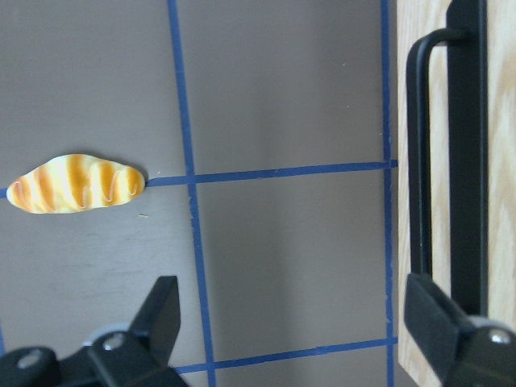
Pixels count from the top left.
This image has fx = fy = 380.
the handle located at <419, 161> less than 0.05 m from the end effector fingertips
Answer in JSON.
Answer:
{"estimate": false}
